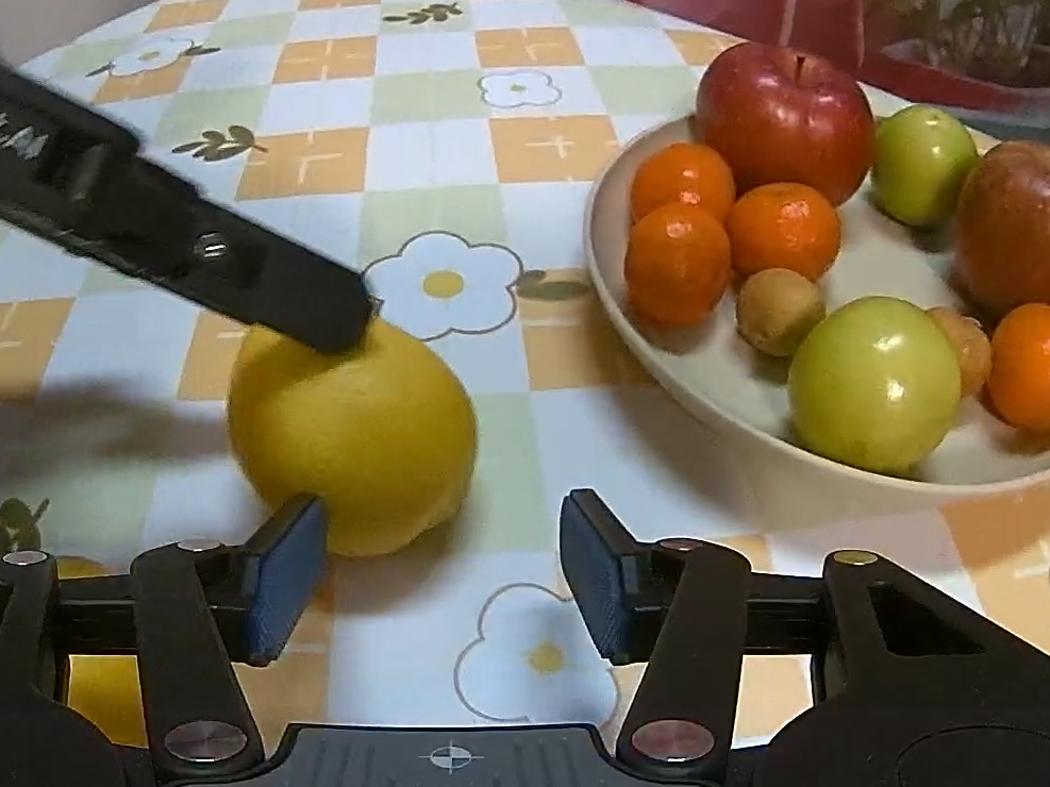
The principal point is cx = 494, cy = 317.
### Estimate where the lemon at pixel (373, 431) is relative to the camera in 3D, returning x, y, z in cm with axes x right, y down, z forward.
(-1.4, 2.2, 16.3)

